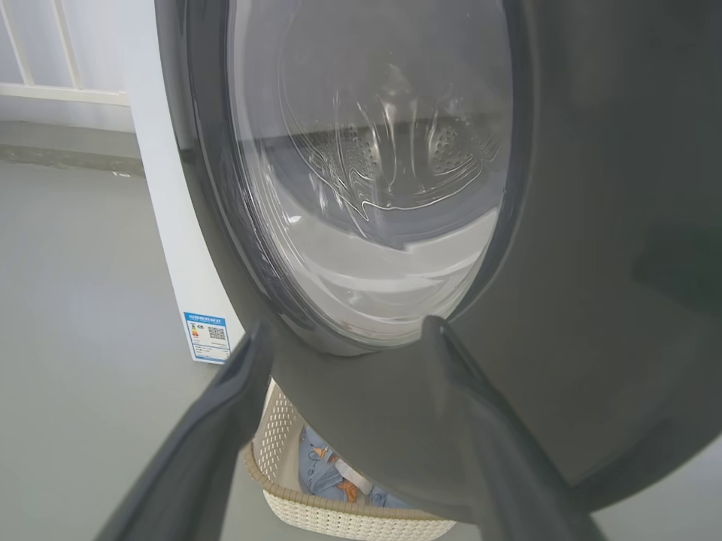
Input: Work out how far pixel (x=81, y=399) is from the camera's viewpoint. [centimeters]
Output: Its depth is about 56.2 cm.
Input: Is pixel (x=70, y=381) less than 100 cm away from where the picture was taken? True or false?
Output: true
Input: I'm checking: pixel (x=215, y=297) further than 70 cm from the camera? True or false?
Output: false
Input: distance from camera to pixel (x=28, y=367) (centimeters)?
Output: 59.5 cm or so.
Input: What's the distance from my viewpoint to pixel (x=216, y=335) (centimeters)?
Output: It's about 57.9 cm away.
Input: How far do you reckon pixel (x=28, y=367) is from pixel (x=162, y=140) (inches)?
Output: It's about 18.9 in.
